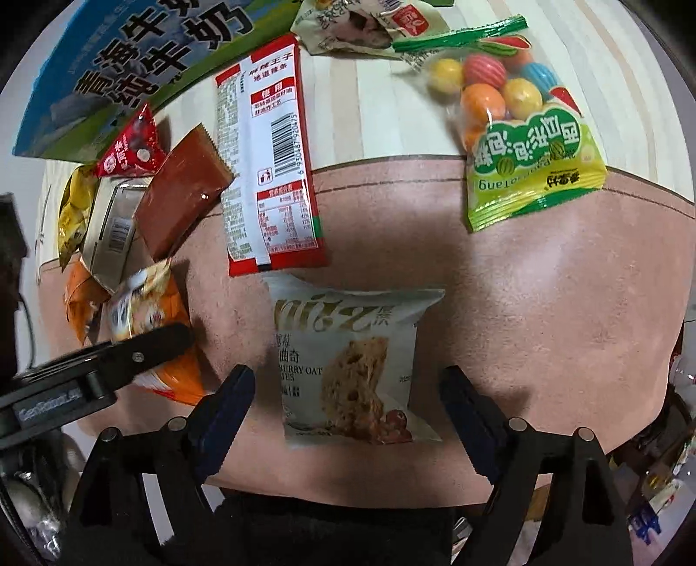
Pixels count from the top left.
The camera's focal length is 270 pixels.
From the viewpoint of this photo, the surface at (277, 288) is 12.8 centimetres away.
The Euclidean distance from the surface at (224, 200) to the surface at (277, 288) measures 5.8 centimetres.
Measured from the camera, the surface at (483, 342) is 11.0 centimetres away.
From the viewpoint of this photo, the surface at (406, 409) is 12.2 centimetres away.
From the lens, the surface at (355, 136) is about 11.0 centimetres away.
